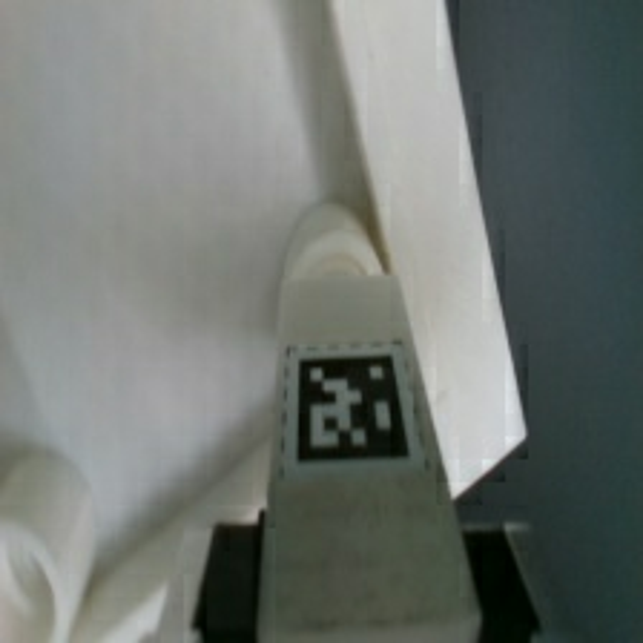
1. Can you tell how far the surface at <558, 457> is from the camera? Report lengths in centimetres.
17.8 cm
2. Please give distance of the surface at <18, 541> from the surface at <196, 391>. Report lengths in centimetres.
5.8 cm
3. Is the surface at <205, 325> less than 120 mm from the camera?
no
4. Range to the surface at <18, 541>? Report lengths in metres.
0.139 m
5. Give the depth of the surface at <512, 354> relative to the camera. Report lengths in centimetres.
16.9 cm
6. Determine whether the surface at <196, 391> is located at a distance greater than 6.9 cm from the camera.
yes
